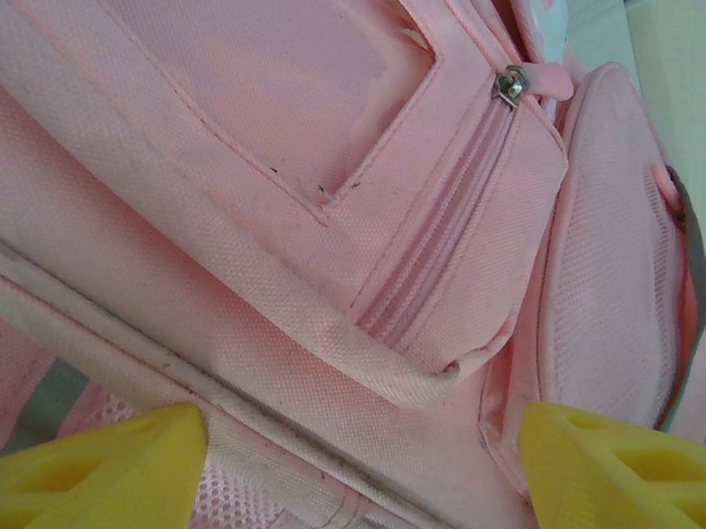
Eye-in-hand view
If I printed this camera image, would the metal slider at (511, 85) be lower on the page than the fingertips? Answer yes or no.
no
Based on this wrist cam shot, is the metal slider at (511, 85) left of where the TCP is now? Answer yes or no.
no
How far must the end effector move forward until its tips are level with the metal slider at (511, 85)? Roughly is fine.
approximately 8 centimetres
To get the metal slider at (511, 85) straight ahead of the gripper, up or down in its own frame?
up
